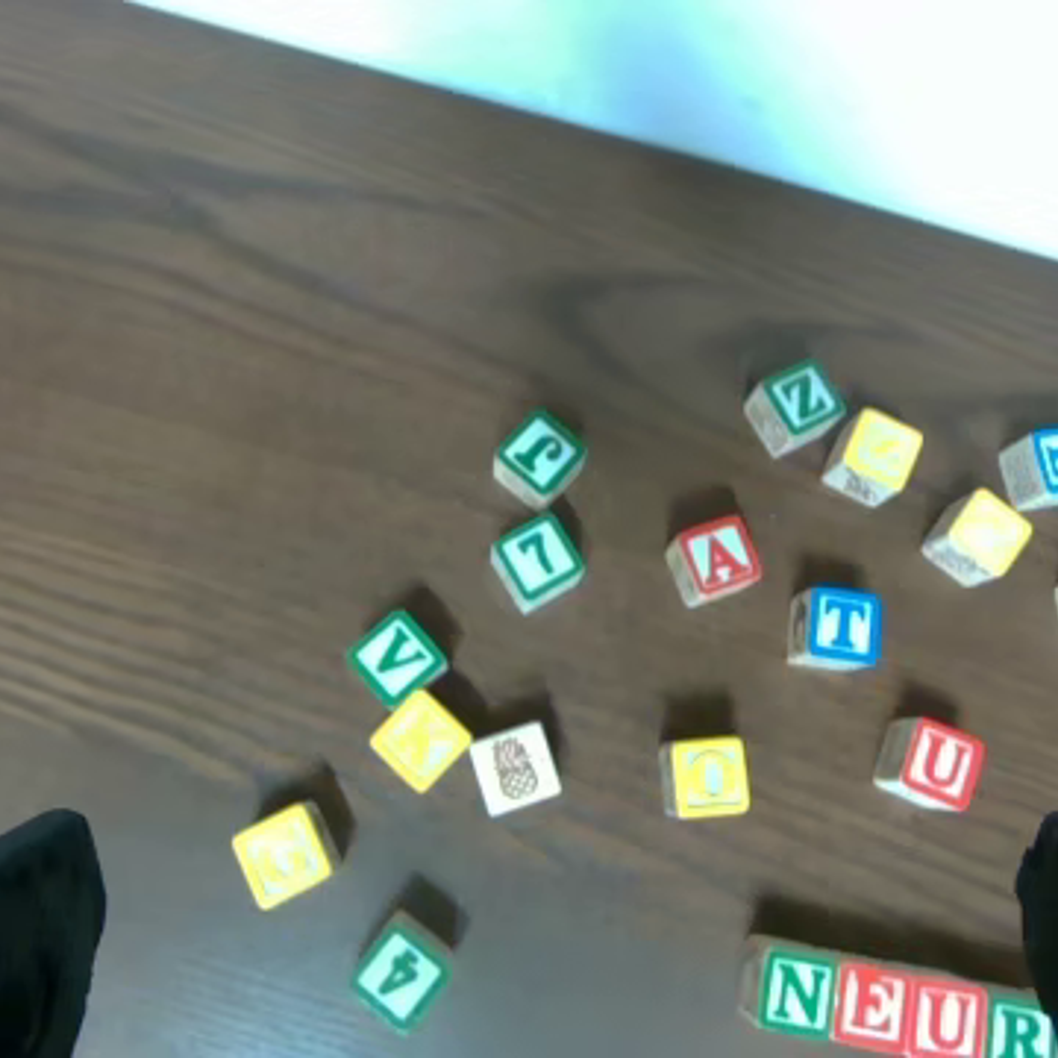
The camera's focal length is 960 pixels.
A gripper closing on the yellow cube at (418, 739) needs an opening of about 31 mm.
